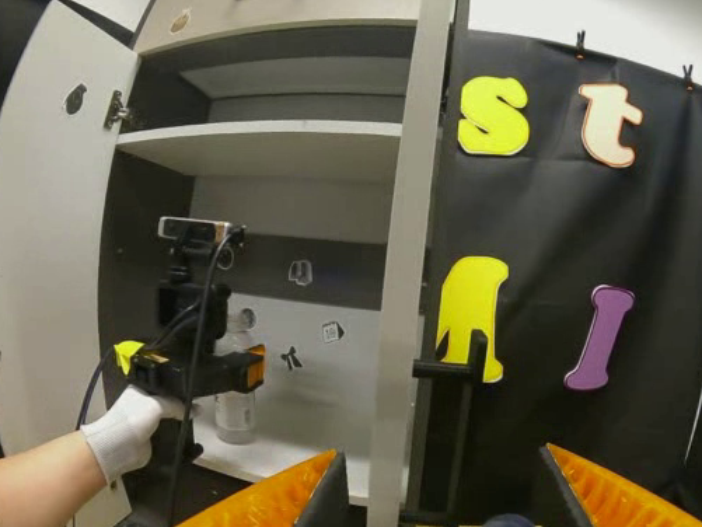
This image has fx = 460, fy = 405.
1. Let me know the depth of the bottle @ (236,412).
Roughly 61.5 centimetres.
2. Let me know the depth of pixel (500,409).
Roughly 95.4 centimetres.
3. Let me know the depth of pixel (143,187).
Roughly 67.8 centimetres.
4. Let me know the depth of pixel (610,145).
Roughly 93.3 centimetres.
